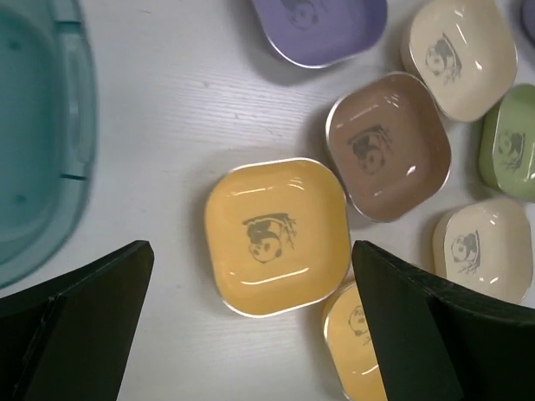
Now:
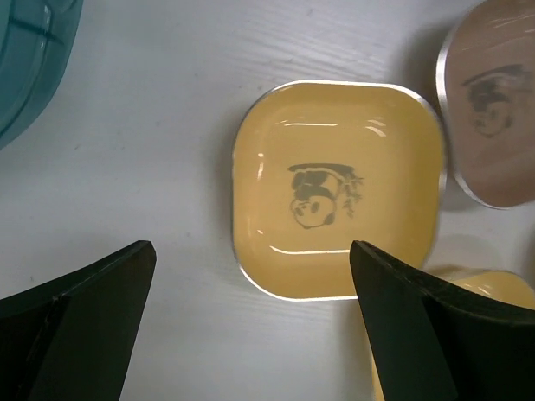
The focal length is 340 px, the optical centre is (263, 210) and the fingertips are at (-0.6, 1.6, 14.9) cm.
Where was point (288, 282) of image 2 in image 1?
[259, 304]
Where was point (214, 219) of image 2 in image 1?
[197, 270]
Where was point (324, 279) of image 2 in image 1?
[284, 297]
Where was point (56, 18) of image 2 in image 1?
[85, 166]
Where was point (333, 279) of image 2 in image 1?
[291, 296]
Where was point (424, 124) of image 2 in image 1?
[326, 177]
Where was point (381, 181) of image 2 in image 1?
[308, 219]
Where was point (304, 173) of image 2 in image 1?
[254, 224]
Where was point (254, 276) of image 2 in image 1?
[235, 305]
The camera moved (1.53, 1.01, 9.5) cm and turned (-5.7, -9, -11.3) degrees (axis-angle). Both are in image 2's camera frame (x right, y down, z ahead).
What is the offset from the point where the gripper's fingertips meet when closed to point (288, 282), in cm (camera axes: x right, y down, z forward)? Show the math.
Match in image 1: (259, 304)
Lens distortion: small
With the camera's turn undone = (259, 304) rotated by (5.7, 9, 11.3) degrees = (297, 272)
Parallax in y = 272 − 282 = -10 px
Pixels from centre = 272 − 210 = 62 px
Depth = (focal length × move down − pixels from centre × move ahead) ÷ parallax = (340 × 1.01 − 62 × 9.5) ÷ (-10) = (343.4 − 589) ÷ (-10) = -245.6 ÷ (-10) = 24.6 cm
Right of the camera = (x − centre x) × depth ÷ focal length = (288 − 263) × 24.6 ÷ 340 = 1.8 cm
Down from the camera = (y − centre y) × depth ÷ focal length = (282 − 210) × 24.6 ÷ 340 = 5.2 cm
Offset = (right, down, depth) − fingertips = (1.8, 5.2, 24.6) − (-0.6, 1.6, 14.9) = (2.4, 3.6, 9.7) cm
Between the fingers? no
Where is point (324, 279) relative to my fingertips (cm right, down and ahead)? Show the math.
Match in image 1: (284, 297)
Lens distortion: small
With the camera's turn undone = (284, 297) rotated by (5.7, 9, 11.3) degrees = (323, 271)
Parallax in y = 271 − 279 = -8 px, too small to triangulate
Depth ≈ 25.6 cm
Right of the camera = (x − centre x) × depth ÷ focal length = (324 − 263) × 25.6 ÷ 340 = 4.6 cm
Down from the camera = (y − centre y) × depth ÷ focal length = (279 − 210) × 25.6 ÷ 340 = 5.2 cm
Offset = (right, down, depth) − fingertips = (4.6, 5.2, 25.6) − (-0.6, 1.6, 14.9) = (5.2, 3.6, 10.7) cm
Between the fingers? no
